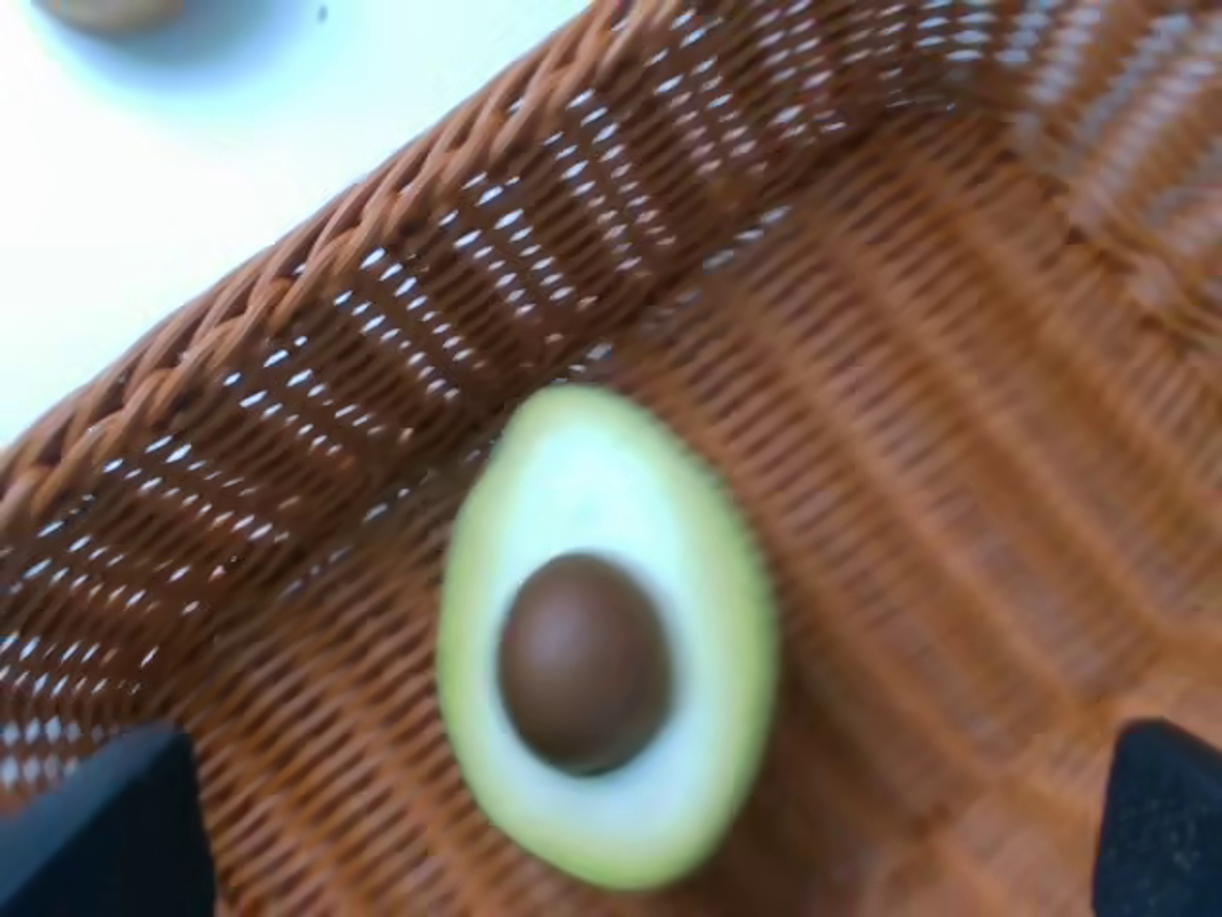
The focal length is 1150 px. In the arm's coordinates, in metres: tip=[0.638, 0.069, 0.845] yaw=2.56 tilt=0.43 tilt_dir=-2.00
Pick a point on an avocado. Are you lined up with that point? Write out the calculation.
Avocado: pixel (606, 658)
Spot straight below the gripper: (664, 667)
Error right in the image ≈ -0.010 m
Error up in the image ≈ 0.002 m
Image right, in the arm's axes = (cos(yaw), sin(yaw)) = (cos(2.56), sin(2.56)) = (-0.836, 0.549)
Image up, in the arm's axes = (-sin(yaw), cos(yaw)) = (-0.549, -0.836)
Move = error right × image right + error up × image up = -0.010 × (-0.836, 0.549) + 0.002 × (-0.549, -0.836) = (0.007, -0.007) m
New position = tip + move = (0.638, 0.069) + (0.007, -0.007) = (0.645, 0.062) m
Length of the move = √(0.007² + (-0.007)²) = 0.010 m
Lined up (within 0.02 m)? 0.010 < 0.02, so yes
